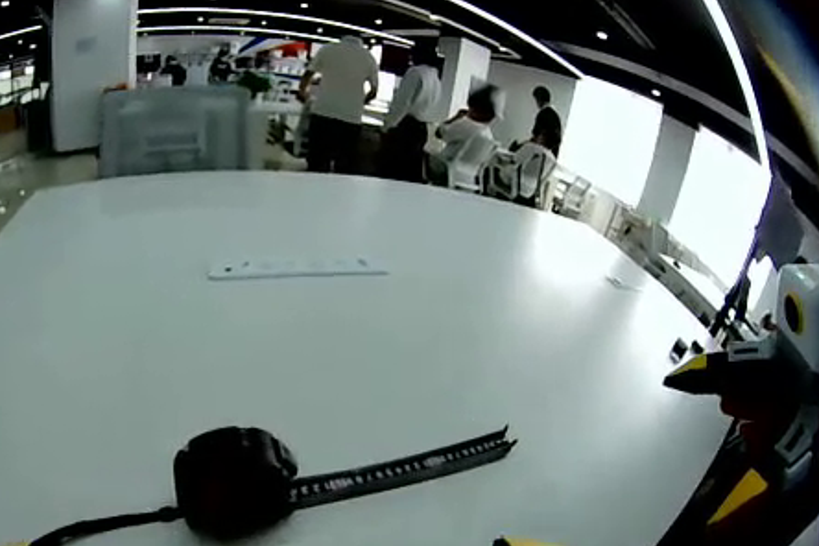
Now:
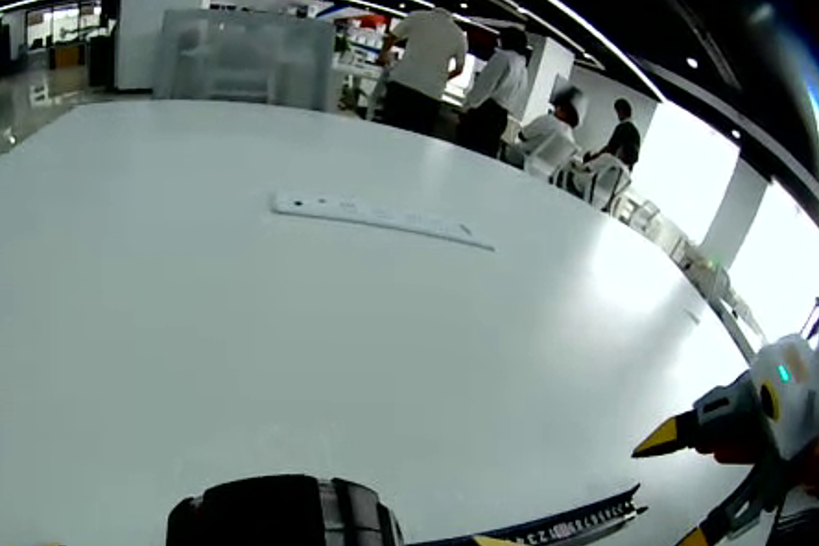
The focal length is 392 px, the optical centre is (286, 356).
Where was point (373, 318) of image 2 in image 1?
[287, 344]
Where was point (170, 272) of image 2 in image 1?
[148, 333]
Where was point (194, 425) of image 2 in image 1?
[181, 425]
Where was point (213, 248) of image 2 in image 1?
[173, 312]
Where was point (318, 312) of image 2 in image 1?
[249, 346]
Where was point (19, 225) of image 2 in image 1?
[25, 309]
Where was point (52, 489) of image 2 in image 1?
[101, 475]
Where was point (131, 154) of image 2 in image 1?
[97, 239]
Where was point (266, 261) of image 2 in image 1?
[211, 316]
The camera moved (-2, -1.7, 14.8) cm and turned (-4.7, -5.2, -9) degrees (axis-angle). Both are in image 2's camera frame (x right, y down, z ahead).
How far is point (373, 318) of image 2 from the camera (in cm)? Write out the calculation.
Match in image 1: (287, 344)
Lens distortion: small
Without the rotation = (287, 344) rotated by (4.7, 5.2, 9) degrees = (327, 315)
Shift in x = 327 - 373 = -46 px
Pixels from centre = 327 - 286 = 41 px
Depth = (focal length * move right - pixels from centre * move ahead) / shift = (392 * (-2) - 41 * 14.8) / (-46) = (-784 - 606.8) / (-46) = -1390.8 / (-46) = 30.2 cm
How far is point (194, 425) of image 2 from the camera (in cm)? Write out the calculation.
Match in image 1: (181, 425)
Lens distortion: small
Without the rotation = (181, 425) rotated by (4.7, 5.2, 9) degrees = (212, 377)
Shift in y = 377 - 425 = -48 px
Pixels from centre = 377 - 356 = 21 px
Depth = (focal length * move down - pixels from centre * move ahead) / shift = (392 * (-1.7) - 21 * 14.8) / (-48) = (-666.4 - 310.8) / (-48) = -977.2 / (-48) = 20.4 cm
